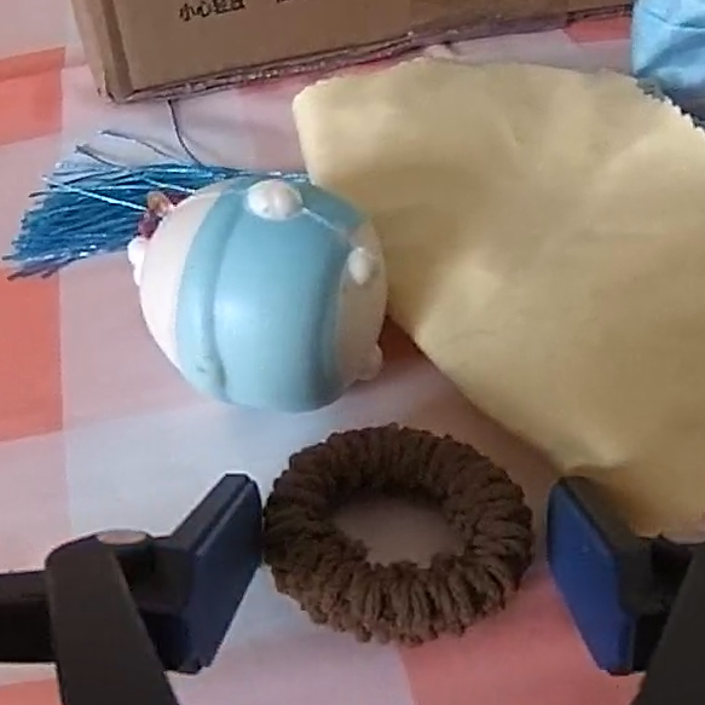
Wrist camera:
Were the yellow cloth at pixel (599, 293) and the blue round toy placed side by side, the wider one would be the yellow cloth.
Taking the yellow cloth at pixel (599, 293) as reference, the blue tassel appears on the left side in the photo.
Measured along the camera's axes, the move that sends the blue tassel at pixel (79, 202) to where the brown scrunchie at pixel (396, 533) is comes to 3.3 in right, 2.5 in down and 2.8 in back.
